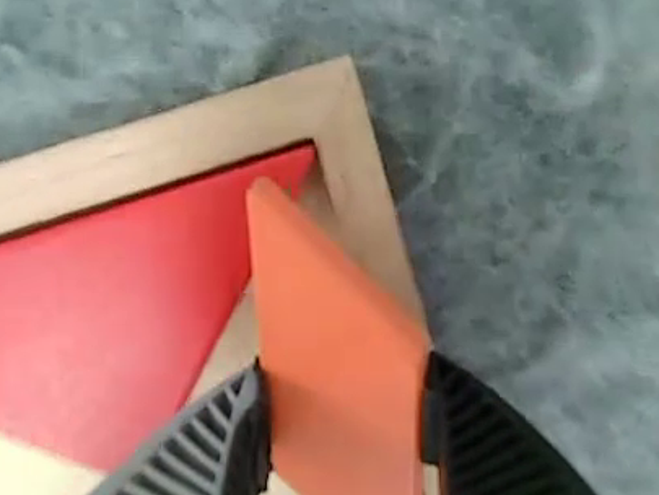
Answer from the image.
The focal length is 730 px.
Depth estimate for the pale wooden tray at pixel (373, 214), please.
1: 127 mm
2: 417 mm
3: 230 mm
1
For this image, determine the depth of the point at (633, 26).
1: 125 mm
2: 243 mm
1
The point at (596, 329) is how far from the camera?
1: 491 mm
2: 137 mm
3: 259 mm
2
